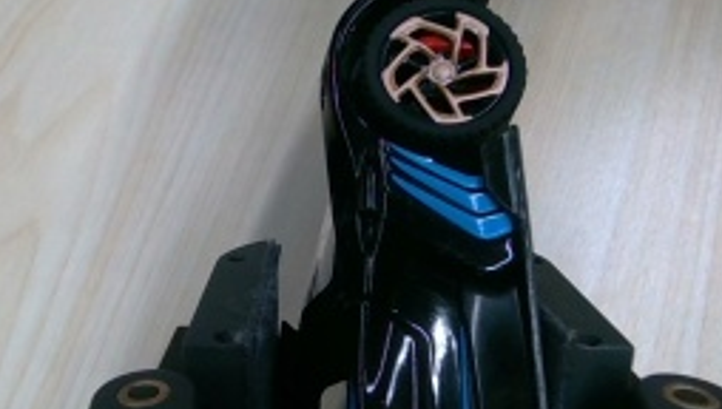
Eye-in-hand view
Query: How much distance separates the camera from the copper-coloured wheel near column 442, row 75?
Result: 0.075m
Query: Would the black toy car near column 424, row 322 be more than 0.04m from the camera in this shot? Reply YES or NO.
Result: YES
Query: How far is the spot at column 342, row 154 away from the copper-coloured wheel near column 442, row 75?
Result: 0.015m
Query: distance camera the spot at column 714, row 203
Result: 0.145m
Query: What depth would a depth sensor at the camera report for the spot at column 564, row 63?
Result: 0.159m
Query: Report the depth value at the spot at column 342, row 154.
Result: 0.078m
